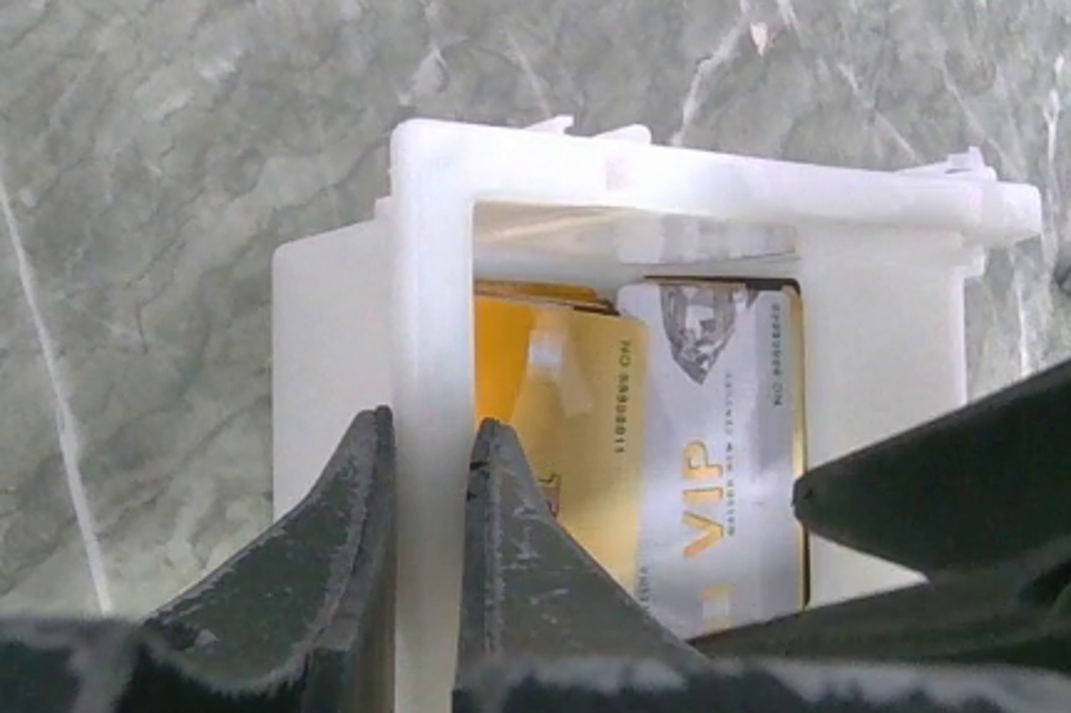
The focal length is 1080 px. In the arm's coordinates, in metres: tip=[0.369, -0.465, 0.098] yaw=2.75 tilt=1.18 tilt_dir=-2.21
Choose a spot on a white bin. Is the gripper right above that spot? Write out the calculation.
White bin: at (602, 209)
Where the gripper would land: (272, 470)
Offset right in the image ≈ 0.019 m
Offset up in the image ≈ 0.034 m
Image right, in the arm's axes = (cos(yaw), sin(yaw)) = (cos(2.75), sin(2.75)) = (-0.924, 0.382)
Image up, in the arm's axes = (-sin(yaw), cos(yaw)) = (-0.382, -0.924)
Move = offset right · image right + offset up · image up = 0.019 · (-0.924, 0.382) + 0.034 · (-0.382, -0.924) = (-0.031, -0.024) m
Goal = tip + move = (0.369, -0.465) + (-0.031, -0.024) = (0.338, -0.489) m
Length of the move = √((-0.031)² + (-0.024)²) = 0.039 m
Lined up (within 0.02 m)? 0.039 ≥ 0.02, so no
